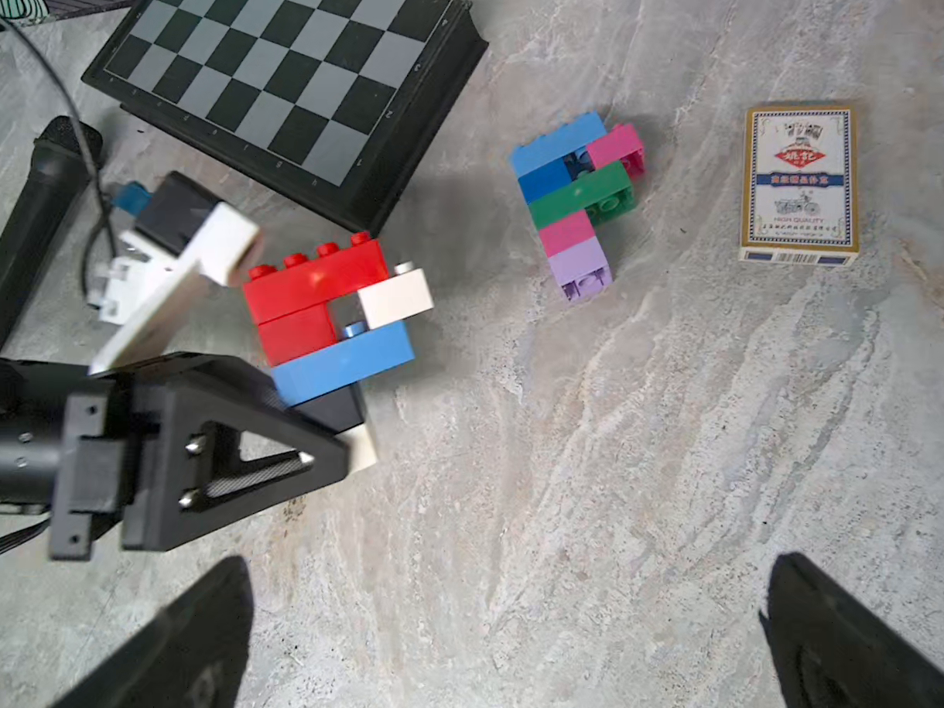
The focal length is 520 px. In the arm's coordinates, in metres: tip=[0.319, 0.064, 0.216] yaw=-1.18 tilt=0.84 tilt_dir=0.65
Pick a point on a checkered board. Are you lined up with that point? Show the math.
Checkered board: pixel (275, 67)
Spot straight below the gripper: (609, 515)
Offset right in the image ~ -0.245 m
Offset up in the image ~ 0.306 m
Image right, in the arm's axes = (cos(yaw), sin(yaw)) = (cos(-1.18), sin(-1.18)) = (0.381, -0.925)
Image up, in the arm's axes = (-sin(yaw), cos(yaw)) = (0.925, 0.381)
Move = offset right * image right + offset up * image up = -0.245 * (0.381, -0.925) + 0.306 * (0.925, 0.381) = (0.190, 0.343) m
Target = tip + move = (0.319, 0.064) + (0.190, 0.343) = (0.509, 0.407) m
Length of the move = sqrt(0.190**2 + 0.343**2) = 0.392 m
Lined up (within 0.02 m)? 0.392 >= 0.02, so no
